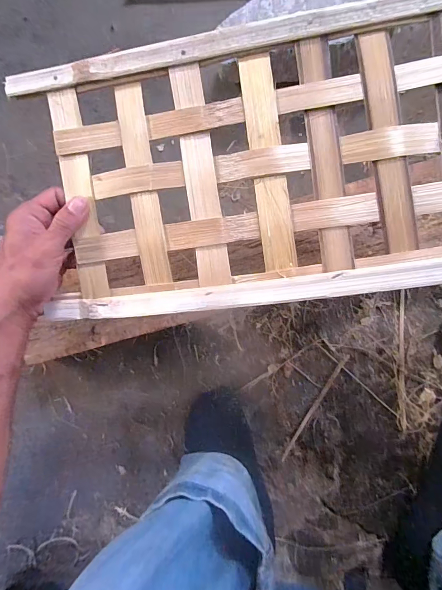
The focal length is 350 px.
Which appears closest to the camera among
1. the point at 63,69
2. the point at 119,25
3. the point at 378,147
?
the point at 378,147

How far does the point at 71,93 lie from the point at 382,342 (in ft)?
1.493

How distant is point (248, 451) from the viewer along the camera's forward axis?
498mm

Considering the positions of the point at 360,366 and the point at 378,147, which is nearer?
the point at 378,147

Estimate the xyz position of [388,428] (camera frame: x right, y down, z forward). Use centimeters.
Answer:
(22.6, 17.4, 47.0)

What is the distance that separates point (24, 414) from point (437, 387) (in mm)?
574

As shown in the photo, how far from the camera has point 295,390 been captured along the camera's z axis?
486 millimetres

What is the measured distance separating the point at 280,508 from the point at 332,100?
0.512 metres

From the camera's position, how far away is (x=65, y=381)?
528mm

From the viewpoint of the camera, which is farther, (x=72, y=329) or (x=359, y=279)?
(x=72, y=329)

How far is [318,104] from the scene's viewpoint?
0.275 metres

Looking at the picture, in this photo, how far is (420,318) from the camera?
17.78 inches

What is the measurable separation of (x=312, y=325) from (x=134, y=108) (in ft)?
1.104

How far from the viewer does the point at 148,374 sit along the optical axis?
511 millimetres

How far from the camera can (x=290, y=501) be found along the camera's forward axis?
0.503 metres

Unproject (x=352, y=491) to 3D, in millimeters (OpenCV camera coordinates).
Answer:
(182, 263, 491)

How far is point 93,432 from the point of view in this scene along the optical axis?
20.87 inches

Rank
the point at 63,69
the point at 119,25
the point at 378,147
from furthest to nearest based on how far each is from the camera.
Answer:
the point at 119,25, the point at 63,69, the point at 378,147

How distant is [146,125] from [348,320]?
0.345 meters

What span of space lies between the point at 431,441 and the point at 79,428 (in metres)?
0.483

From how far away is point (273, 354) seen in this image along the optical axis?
485 millimetres

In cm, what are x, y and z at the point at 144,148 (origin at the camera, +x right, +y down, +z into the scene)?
(-6.7, -13.2, 30.2)

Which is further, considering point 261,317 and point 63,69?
point 261,317
